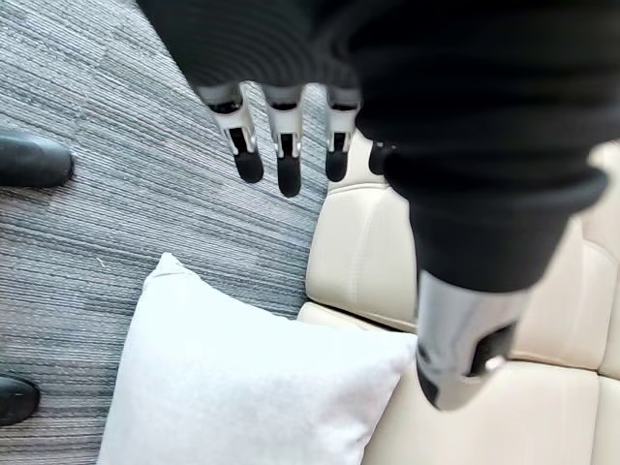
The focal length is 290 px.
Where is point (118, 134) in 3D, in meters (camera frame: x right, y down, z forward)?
(-0.304, -0.160, 0.447)

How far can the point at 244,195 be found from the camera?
55.3 centimetres

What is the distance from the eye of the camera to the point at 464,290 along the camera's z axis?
0.213 ft

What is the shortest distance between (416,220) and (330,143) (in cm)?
11.5

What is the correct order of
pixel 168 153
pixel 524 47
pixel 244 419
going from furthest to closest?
pixel 168 153, pixel 244 419, pixel 524 47

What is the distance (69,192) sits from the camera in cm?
41.5

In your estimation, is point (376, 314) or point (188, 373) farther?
point (376, 314)

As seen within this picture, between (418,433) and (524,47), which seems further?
(418,433)

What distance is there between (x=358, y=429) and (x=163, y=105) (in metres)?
0.531

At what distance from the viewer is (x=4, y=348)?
0.373 metres

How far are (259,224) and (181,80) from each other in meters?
0.271

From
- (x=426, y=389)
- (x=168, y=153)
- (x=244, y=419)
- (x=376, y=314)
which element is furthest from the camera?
(x=168, y=153)

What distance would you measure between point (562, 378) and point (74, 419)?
673 millimetres

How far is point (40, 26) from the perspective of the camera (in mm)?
393

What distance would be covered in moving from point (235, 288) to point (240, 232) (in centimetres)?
10.5

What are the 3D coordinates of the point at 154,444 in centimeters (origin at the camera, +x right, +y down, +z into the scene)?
(-17.7, 22.0, 31.6)

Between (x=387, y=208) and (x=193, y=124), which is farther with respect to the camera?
(x=193, y=124)

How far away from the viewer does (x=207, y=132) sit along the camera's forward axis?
1.695 feet

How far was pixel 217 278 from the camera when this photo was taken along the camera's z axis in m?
0.526

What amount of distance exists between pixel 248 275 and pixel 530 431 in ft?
1.509

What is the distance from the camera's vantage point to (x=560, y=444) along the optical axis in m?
0.379

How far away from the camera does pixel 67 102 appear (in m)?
0.413

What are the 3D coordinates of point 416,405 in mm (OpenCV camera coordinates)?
(104, 178, 317)
